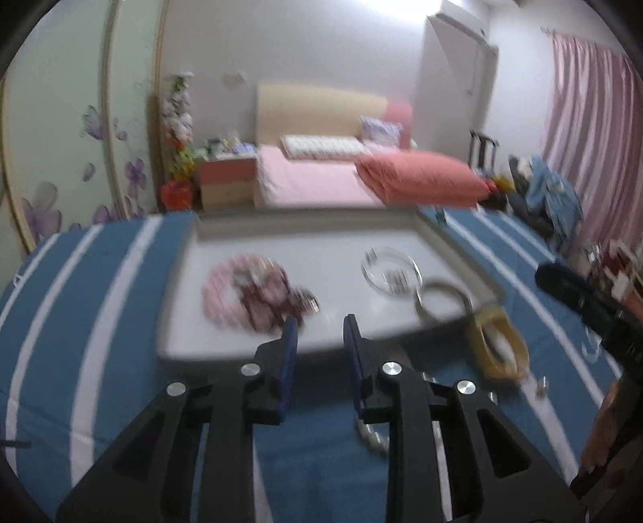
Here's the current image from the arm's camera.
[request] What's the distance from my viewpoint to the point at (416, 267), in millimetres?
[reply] I'd say 286 millimetres.
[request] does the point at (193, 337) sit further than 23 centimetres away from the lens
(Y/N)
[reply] N
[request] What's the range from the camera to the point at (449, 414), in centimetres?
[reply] The camera is 6.2 centimetres from the point at (449, 414).
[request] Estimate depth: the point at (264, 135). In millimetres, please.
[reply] Close to 1832 millimetres.
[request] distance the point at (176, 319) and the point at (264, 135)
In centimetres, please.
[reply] Just about 202.1 centimetres.
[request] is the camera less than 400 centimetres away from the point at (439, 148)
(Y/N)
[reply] Y
